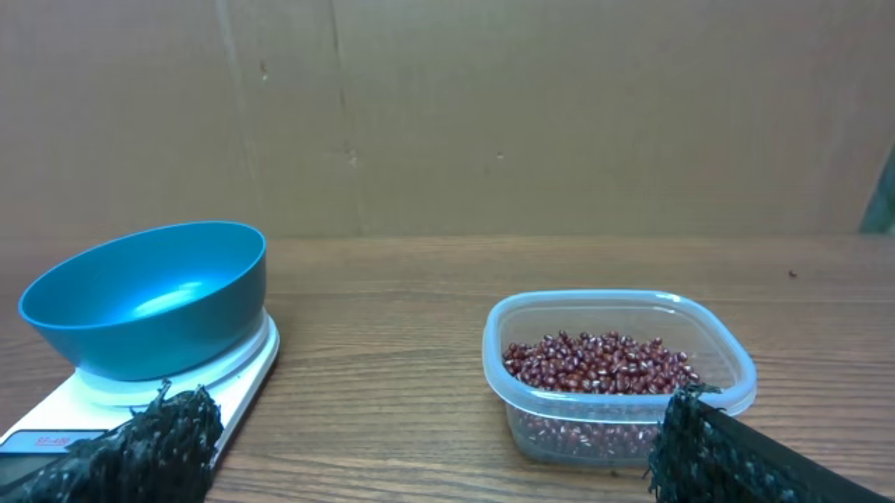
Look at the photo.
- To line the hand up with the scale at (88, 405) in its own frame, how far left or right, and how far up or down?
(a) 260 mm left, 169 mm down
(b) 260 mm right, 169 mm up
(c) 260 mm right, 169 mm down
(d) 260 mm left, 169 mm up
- (a)
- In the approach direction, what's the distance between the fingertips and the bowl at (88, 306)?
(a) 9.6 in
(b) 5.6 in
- (a)
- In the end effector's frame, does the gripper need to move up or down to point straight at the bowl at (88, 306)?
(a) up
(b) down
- (b)
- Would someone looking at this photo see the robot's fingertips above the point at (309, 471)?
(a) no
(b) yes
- (b)
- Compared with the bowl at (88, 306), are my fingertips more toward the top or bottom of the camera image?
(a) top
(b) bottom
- (b)
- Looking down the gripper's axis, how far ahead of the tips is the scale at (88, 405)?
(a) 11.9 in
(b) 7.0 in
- (b)
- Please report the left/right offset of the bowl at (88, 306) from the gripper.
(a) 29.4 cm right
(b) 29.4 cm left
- (b)
